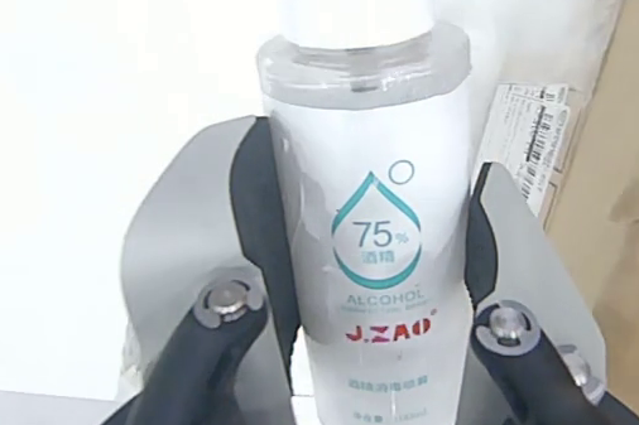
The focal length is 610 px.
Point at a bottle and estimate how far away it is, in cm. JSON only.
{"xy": [364, 83], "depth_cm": 10.3}
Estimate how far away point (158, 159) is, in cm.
38.7
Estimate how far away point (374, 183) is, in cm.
10.9
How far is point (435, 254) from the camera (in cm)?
11.8
